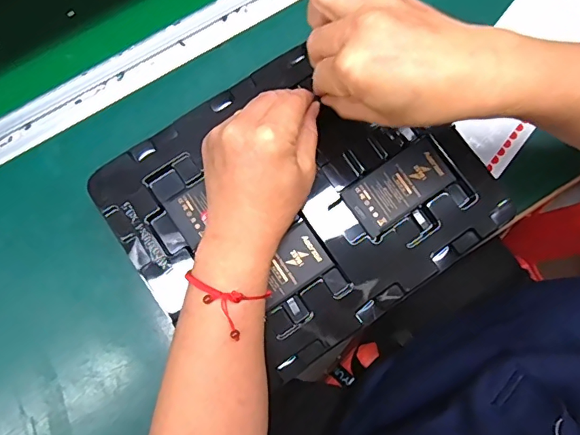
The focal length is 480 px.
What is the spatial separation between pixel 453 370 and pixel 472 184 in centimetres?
14.7

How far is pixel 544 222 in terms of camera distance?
3.108 ft

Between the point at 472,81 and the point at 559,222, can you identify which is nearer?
the point at 472,81

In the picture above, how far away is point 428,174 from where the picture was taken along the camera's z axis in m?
0.390

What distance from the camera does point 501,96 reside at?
28.0cm

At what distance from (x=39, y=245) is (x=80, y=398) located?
14.2cm

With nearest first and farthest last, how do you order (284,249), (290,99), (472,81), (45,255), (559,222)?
(472,81), (290,99), (284,249), (45,255), (559,222)

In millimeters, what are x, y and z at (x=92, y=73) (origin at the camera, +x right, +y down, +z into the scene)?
(-196, -143, 472)

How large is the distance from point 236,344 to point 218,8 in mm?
345

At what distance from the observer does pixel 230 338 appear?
0.311m

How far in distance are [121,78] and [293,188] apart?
262 mm

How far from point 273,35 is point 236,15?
46 mm

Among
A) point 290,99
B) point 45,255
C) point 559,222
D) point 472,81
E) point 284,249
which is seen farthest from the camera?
point 559,222

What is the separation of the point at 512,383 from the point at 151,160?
0.984ft

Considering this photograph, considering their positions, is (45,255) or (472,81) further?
(45,255)

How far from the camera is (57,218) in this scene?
445 mm

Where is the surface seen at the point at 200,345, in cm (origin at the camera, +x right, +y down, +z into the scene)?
(-5.8, 8.3, 31.0)

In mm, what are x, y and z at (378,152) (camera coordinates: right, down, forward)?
(74, -54, 397)

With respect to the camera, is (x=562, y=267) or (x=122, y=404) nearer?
(x=122, y=404)

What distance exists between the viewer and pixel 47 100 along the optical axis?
1.538ft

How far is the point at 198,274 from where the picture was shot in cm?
32.1

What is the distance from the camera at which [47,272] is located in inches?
17.13

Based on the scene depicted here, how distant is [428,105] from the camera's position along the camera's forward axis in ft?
0.925
